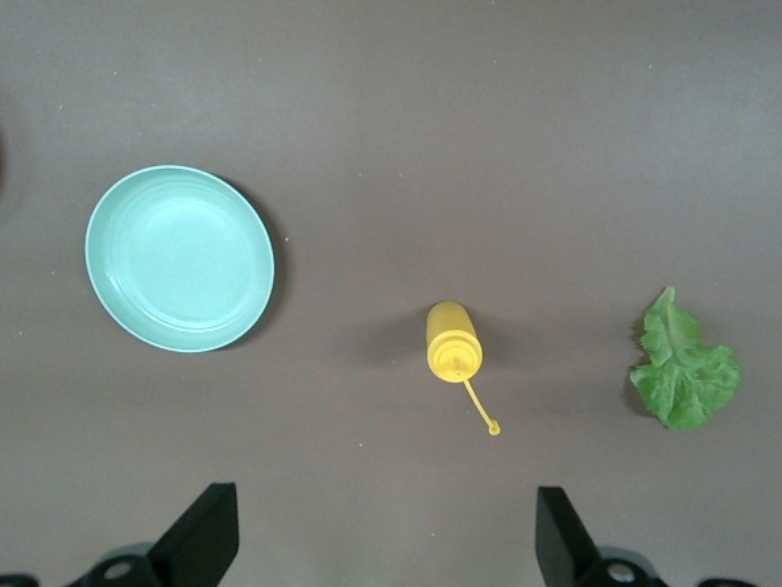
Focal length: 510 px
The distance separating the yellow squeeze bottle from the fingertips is 27.0 cm.
